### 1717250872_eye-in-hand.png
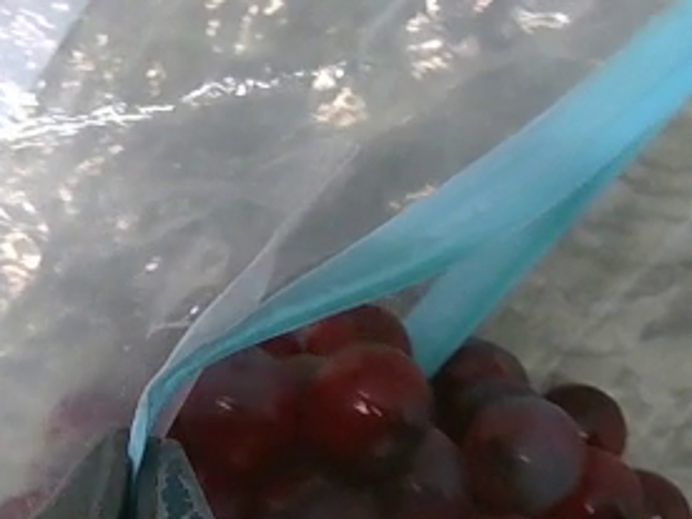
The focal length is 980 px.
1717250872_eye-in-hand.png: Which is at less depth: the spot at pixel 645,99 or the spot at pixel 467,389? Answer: spot at pixel 467,389
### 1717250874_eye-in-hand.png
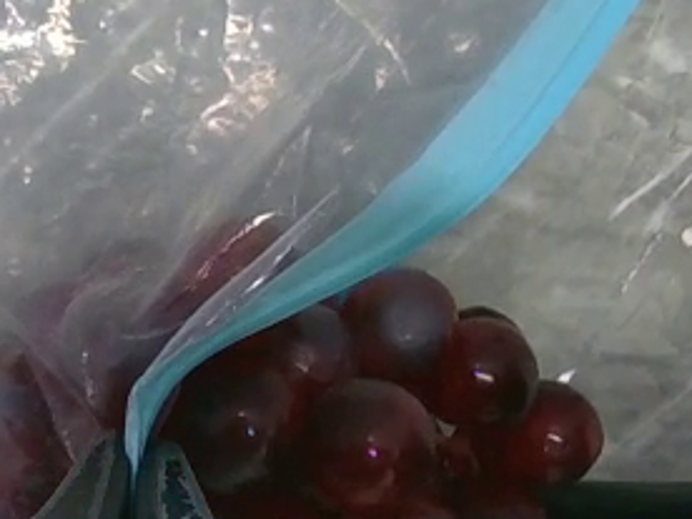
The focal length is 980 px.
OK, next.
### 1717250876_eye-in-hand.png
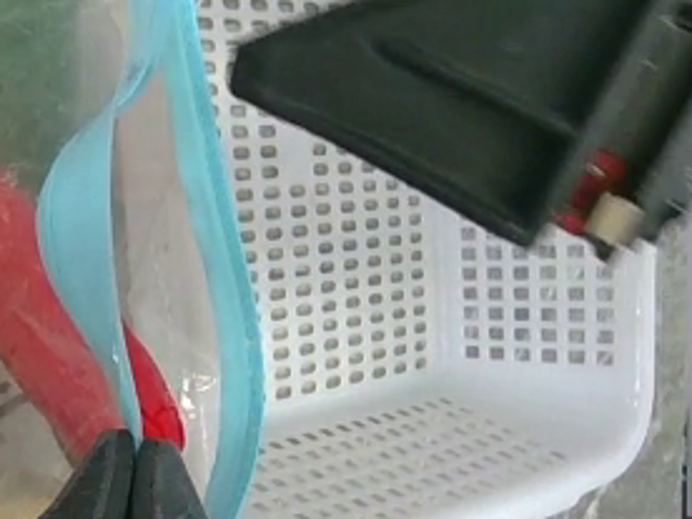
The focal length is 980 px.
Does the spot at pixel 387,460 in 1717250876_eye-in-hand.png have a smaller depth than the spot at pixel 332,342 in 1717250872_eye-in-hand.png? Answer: no
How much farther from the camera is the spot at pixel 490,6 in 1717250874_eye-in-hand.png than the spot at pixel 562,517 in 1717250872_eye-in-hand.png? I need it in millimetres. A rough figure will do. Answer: 45
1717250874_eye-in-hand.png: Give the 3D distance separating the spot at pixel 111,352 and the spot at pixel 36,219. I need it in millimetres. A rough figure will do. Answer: 31
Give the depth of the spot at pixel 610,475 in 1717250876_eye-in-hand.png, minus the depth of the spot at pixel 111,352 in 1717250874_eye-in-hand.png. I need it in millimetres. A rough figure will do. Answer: 279
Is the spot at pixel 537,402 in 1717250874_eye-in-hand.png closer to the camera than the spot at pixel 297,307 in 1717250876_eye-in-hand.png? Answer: yes
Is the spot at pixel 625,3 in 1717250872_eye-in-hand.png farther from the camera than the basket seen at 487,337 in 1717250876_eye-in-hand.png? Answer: no
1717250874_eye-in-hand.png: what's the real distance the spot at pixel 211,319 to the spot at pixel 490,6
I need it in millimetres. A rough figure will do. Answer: 103
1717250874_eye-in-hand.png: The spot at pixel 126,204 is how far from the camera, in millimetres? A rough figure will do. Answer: 195
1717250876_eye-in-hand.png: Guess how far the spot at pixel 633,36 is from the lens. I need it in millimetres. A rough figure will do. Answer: 198
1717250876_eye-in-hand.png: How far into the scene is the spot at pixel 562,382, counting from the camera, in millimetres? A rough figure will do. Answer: 509
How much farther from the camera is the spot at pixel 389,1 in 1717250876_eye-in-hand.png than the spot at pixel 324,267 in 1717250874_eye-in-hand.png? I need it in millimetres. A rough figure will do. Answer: 57
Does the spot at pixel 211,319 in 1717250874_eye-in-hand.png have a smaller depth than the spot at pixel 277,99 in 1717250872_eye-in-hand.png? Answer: yes
